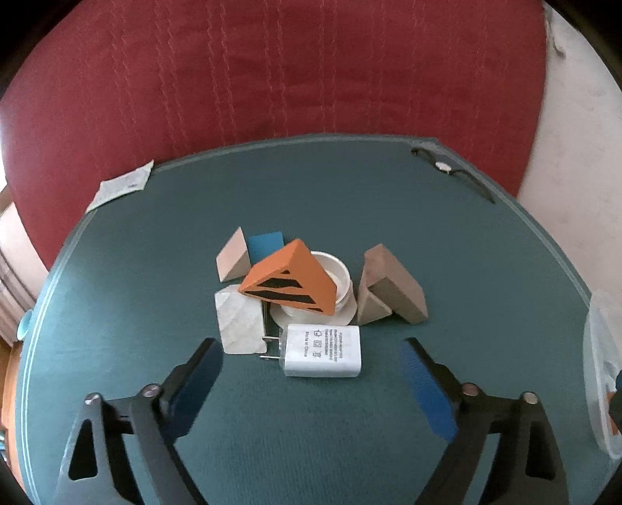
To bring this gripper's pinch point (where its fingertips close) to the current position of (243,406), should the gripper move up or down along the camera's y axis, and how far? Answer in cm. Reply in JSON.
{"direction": "down", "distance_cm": 4.4}

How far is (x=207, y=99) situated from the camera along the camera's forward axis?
320 mm

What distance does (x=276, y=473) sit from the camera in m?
0.10

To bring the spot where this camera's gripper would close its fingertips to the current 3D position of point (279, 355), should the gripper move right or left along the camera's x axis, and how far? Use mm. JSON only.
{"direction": "left", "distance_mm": 21}

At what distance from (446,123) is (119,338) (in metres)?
0.70

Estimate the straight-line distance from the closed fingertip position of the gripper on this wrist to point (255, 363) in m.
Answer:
0.04

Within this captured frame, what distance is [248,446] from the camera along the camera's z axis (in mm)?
107

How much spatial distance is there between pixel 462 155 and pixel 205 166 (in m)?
0.62

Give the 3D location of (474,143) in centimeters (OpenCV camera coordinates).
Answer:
(44.5, -35.6, 47.6)

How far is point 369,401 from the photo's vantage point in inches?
4.95

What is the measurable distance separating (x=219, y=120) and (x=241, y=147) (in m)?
0.07

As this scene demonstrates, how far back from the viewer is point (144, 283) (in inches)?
7.27

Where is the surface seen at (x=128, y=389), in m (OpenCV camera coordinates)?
(-0.133, 0.083, 0.120)

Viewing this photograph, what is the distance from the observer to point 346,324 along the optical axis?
16.0cm

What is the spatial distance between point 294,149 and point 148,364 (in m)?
0.37

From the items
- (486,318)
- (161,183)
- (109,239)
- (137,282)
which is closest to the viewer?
(486,318)

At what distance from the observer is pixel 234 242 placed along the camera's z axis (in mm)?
185

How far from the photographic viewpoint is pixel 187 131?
0.35 meters

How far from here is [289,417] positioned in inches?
4.73

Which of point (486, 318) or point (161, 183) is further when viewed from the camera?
point (161, 183)

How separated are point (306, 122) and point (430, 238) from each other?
0.34m

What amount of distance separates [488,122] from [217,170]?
0.69 meters

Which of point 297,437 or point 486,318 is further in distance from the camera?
point 486,318

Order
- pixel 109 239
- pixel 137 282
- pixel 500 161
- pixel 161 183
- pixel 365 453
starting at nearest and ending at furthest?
pixel 365 453 < pixel 137 282 < pixel 109 239 < pixel 161 183 < pixel 500 161

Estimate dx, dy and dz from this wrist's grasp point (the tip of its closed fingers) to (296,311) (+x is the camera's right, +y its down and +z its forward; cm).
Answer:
(-1.0, -1.1, 1.9)

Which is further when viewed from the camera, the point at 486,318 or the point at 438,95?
the point at 438,95

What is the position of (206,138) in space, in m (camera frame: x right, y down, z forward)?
(-0.202, -0.257, 0.372)
